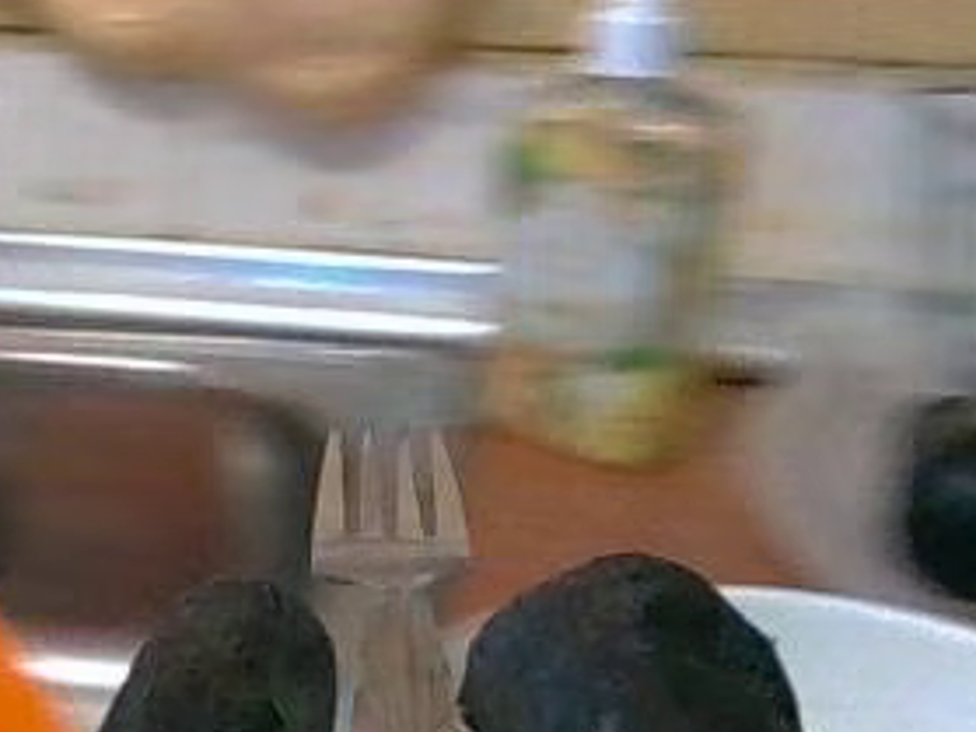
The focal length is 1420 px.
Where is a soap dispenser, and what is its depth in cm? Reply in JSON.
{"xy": [620, 159], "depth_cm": 47.0}
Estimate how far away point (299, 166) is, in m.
0.630
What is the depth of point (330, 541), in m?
0.140
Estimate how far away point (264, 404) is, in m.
0.546
